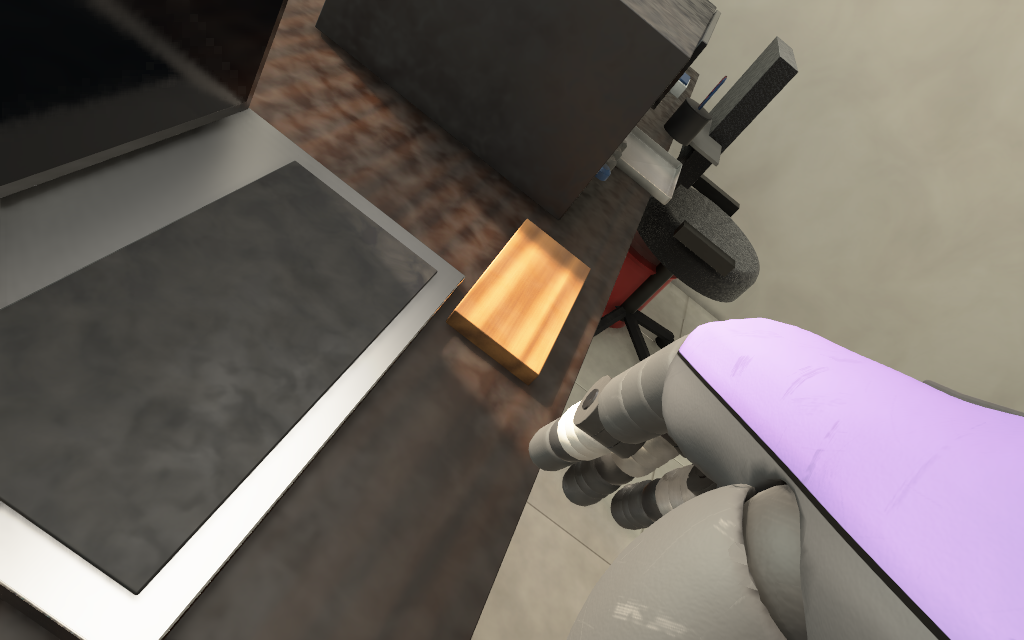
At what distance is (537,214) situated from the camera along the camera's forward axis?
1102mm

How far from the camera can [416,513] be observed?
1.966 feet

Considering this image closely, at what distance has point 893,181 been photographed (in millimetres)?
2787

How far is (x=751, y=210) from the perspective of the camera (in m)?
3.035

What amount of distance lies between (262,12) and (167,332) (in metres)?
0.355

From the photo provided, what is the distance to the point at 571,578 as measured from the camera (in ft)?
5.827

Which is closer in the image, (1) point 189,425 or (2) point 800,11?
(1) point 189,425

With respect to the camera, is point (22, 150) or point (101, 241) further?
point (101, 241)

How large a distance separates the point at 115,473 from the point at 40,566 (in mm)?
71

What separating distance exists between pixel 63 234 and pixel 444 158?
594 mm

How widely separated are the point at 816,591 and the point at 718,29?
3035 mm

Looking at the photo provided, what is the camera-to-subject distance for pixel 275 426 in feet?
1.791

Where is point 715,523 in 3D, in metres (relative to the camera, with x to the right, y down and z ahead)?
(0.025, 0.025, 0.079)

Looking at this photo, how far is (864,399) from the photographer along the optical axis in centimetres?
7.9

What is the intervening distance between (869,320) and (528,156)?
2669 mm

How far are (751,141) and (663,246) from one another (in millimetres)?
1021

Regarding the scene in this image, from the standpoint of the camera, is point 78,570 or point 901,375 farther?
point 78,570

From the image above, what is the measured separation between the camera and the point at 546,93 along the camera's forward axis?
39.96 inches

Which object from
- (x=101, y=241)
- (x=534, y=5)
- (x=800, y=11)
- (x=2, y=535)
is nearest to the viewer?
(x=2, y=535)

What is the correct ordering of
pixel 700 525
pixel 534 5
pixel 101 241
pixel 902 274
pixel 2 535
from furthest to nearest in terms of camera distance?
1. pixel 902 274
2. pixel 534 5
3. pixel 101 241
4. pixel 2 535
5. pixel 700 525

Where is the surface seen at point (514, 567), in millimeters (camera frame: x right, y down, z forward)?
(7, 648, 1697)

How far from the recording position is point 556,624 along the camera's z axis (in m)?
1.656

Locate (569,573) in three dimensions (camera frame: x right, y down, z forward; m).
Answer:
(0.158, 0.697, 1.783)
